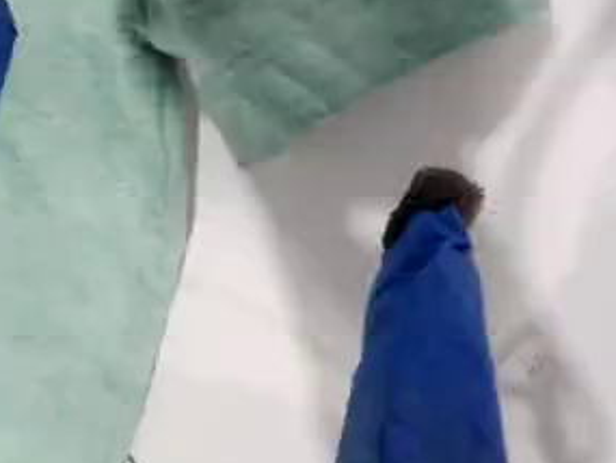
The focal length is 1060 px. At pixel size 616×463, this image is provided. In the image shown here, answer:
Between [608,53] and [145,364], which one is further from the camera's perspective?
[145,364]

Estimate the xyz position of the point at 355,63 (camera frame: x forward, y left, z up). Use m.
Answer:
(0.238, -0.011, 0.037)

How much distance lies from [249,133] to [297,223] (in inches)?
1.02

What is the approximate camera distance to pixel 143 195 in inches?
10.86

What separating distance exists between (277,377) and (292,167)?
0.200ft

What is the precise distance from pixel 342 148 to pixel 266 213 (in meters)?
0.03

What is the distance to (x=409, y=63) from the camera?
234mm

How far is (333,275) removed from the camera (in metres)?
0.27

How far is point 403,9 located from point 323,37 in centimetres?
1.9

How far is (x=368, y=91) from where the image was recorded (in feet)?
0.79

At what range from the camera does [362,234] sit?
257 mm

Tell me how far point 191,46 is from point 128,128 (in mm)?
32

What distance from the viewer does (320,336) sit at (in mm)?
273

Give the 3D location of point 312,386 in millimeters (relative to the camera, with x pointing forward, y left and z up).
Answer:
(280, -1, -41)

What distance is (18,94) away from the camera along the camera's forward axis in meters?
0.28

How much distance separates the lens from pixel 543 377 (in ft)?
0.83

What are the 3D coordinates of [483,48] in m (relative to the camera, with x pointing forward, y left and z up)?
(0.229, -0.038, 0.040)

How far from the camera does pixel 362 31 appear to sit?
0.23 meters

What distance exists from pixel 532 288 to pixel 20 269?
0.14 m
